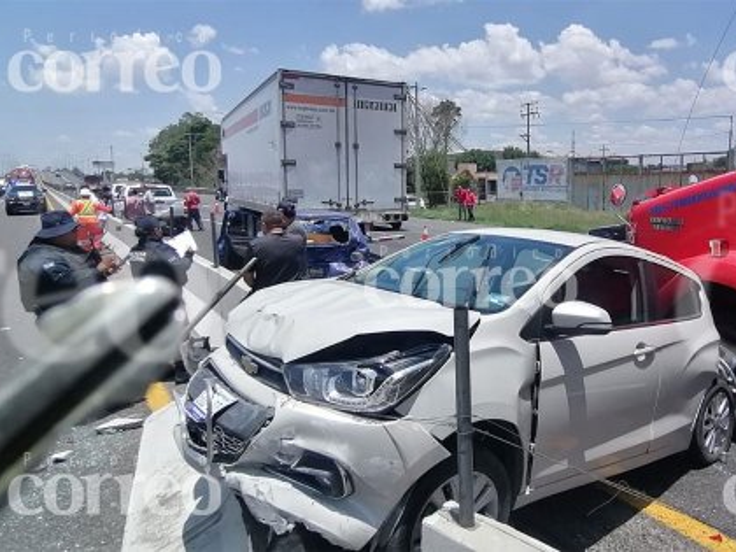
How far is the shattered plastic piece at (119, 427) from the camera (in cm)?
530.1
